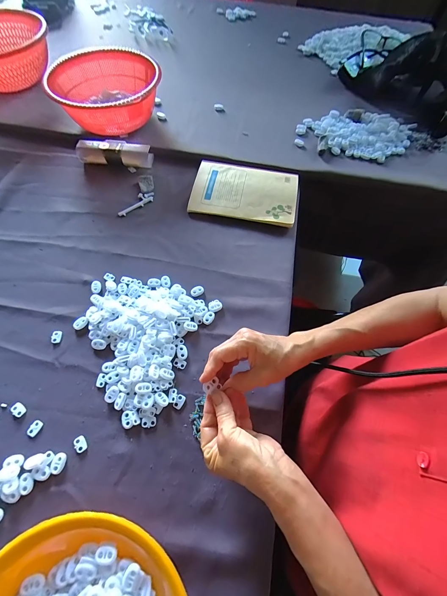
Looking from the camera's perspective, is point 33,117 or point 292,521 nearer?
point 292,521

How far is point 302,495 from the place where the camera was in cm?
24.8

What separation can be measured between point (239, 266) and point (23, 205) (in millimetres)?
455

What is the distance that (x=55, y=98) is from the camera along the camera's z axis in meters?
0.518

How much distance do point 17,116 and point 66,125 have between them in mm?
144

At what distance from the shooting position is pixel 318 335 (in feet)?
1.076

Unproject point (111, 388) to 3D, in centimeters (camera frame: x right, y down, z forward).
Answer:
(-15.7, 12.7, 36.5)

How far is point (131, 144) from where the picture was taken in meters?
0.550

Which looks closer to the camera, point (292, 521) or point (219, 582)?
point (292, 521)

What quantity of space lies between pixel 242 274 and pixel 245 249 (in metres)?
0.053

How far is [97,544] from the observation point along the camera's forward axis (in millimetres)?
278

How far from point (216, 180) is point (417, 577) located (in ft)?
1.919

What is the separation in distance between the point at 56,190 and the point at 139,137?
0.224 m

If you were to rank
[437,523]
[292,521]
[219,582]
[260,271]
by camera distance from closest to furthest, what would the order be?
[437,523] → [292,521] → [219,582] → [260,271]

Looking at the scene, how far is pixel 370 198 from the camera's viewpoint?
583 mm

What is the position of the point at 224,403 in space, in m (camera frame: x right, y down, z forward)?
(0.002, 0.122, 0.302)

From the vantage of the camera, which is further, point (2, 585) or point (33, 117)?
point (33, 117)

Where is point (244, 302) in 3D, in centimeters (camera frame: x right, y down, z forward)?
(3.4, 0.7, 43.3)

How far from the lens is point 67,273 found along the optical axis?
453mm

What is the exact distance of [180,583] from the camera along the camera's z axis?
25.7 centimetres

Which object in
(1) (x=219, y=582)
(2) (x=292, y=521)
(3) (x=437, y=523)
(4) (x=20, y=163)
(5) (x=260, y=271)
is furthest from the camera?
(4) (x=20, y=163)

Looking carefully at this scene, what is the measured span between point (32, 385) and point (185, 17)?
125.2 centimetres

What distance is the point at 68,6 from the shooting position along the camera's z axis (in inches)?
37.26
